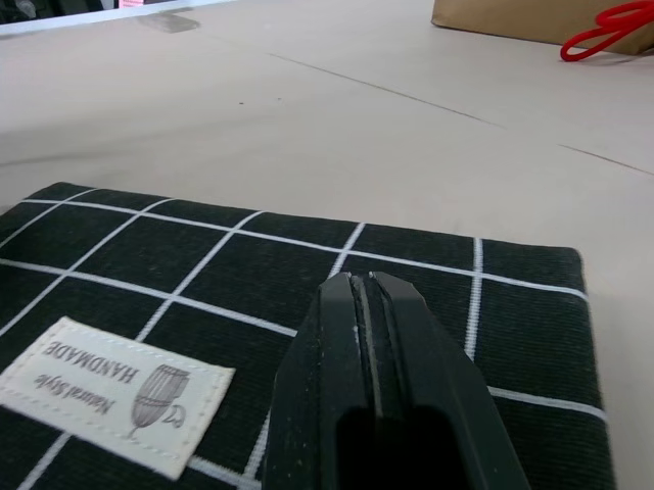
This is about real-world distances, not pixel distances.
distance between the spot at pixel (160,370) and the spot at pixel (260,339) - 3 centimeters
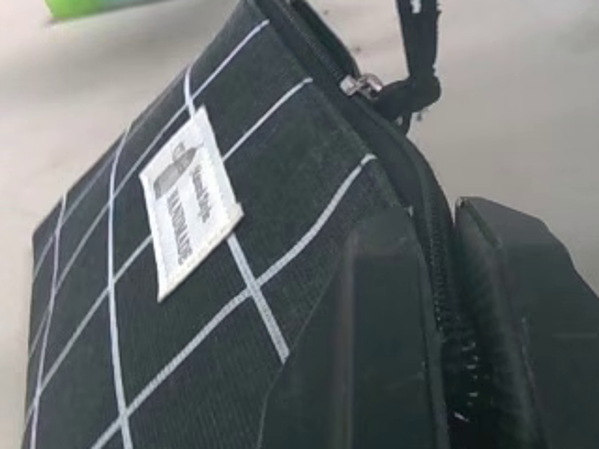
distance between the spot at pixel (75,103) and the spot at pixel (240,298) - 26 centimeters
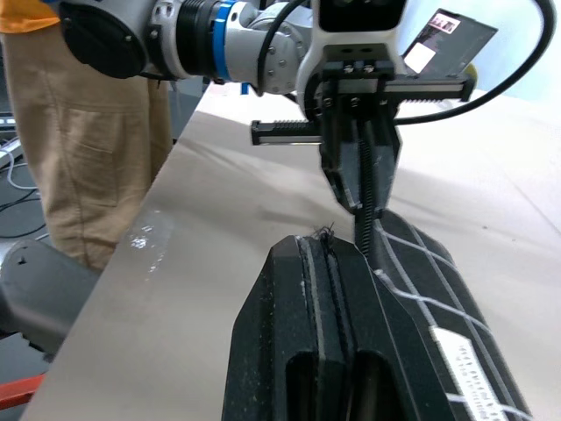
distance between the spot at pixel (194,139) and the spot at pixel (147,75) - 7 centimeters
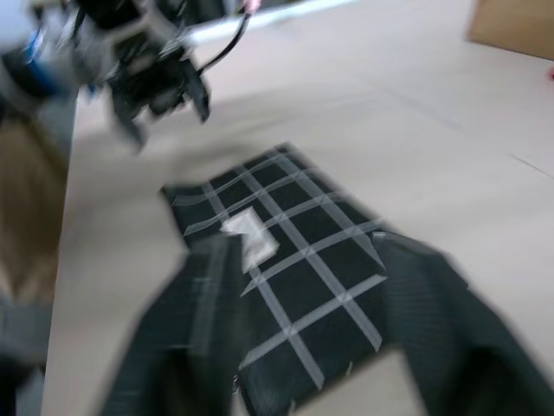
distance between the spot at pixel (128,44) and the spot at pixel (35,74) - 13 centimeters
